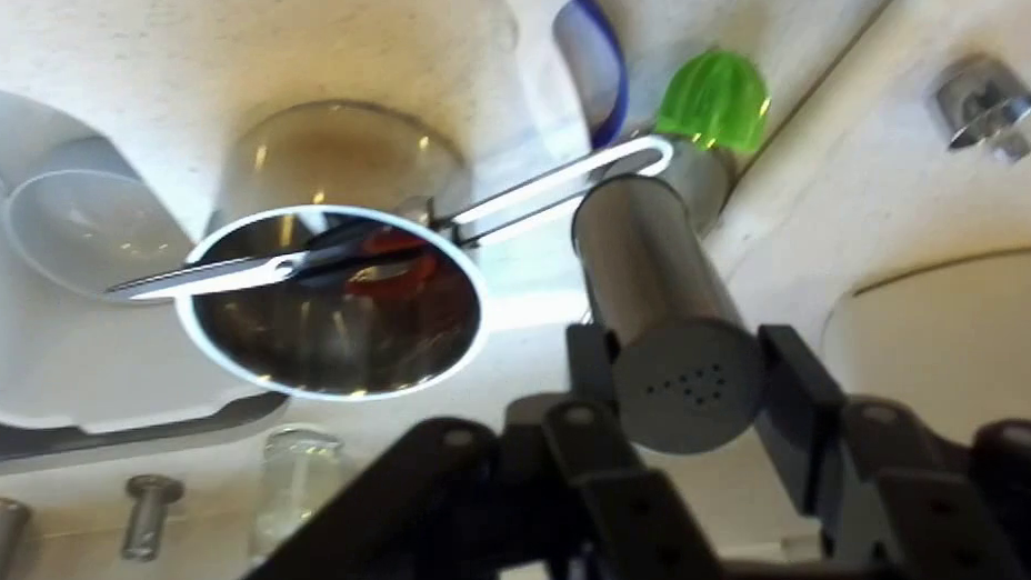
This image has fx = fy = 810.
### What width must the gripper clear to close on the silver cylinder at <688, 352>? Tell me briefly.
A gripper closing on the silver cylinder at <688, 352> needs an opening of about 2.5cm.

